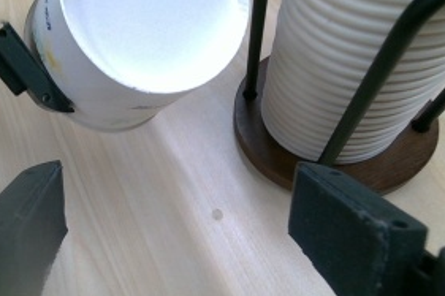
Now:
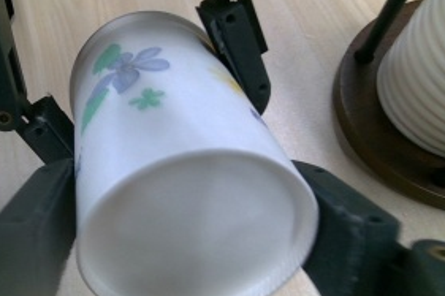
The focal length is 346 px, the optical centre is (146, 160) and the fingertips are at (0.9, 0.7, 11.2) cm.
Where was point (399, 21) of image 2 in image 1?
[262, 65]
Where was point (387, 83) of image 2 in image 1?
[267, 110]
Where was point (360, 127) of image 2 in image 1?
[255, 148]
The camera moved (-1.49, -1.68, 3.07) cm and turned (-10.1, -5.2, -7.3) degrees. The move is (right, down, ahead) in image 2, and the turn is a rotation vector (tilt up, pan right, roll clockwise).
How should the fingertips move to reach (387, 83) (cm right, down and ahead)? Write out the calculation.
Same point in image 1: (267, 110)
Lens distortion: small
With the camera's turn undone = (267, 110) rotated by (10.1, 5.2, 7.3) degrees = (319, 62)
Shift in x = 319 − 387 = -68 px
Pixels from centre = 319 − 146 = 173 px
Depth = (focal length × move right − pixels from centre × move ahead) ÷ shift = (346 × (-1.49) − 173 × 3.07) ÷ (-68) = (-515.54 − 531.11) ÷ (-68) = -1046.65 ÷ (-68) = 15.4 cm
Right of the camera = (x − centre x) × depth ÷ focal length = (387 − 146) × 15.4 ÷ 346 = 10.7 cm
Down from the camera = (y − centre y) × depth ÷ focal length = (83 − 160) × 15.4 ÷ 346 = -3.4 cm
From the fingertips = (right, down, depth) − fingertips = (10.7, -3.4, 15.4) − (0.9, 0.7, 11.2) = (9.8, -4.1, 4.2) cm
Between the fingers? no
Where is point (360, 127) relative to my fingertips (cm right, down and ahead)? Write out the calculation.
Same point in image 1: (255, 148)
Lens distortion: small
With the camera's turn undone = (255, 148) rotated by (10.1, 5.2, 7.3) degrees = (298, 102)
Shift in x = 298 − 360 = -62 px
Pixels from centre = 298 − 146 = 152 px
Depth = (focal length × move right − pixels from centre × move ahead) ÷ shift = (346 × (-1.49) − 152 × 3.07) ÷ (-62) = (-515.54 − 466.64) ÷ (-62) = -982.18 ÷ (-62) = 15.8 cm
Right of the camera = (x − centre x) × depth ÷ focal length = (360 − 146) × 15.8 ÷ 346 = 9.8 cm
Down from the camera = (y − centre y) × depth ÷ focal length = (127 − 160) × 15.8 ÷ 346 = -1.5 cm
From the fingertips = (right, down, depth) − fingertips = (9.8, -1.5, 15.8) − (0.9, 0.7, 11.2) = (8.9, -2.2, 4.6) cm
Between the fingers? no
